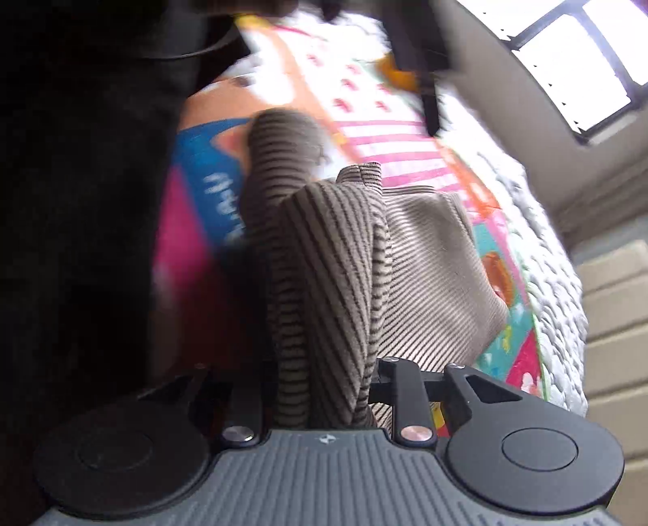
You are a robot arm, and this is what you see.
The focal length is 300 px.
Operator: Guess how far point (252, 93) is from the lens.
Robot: 255 millimeters
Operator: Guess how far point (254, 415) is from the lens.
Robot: 64 millimeters
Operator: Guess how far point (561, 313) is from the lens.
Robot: 537 millimeters
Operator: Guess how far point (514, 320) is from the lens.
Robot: 382 millimeters
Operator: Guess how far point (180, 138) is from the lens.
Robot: 205 millimeters
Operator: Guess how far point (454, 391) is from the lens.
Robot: 76 millimeters
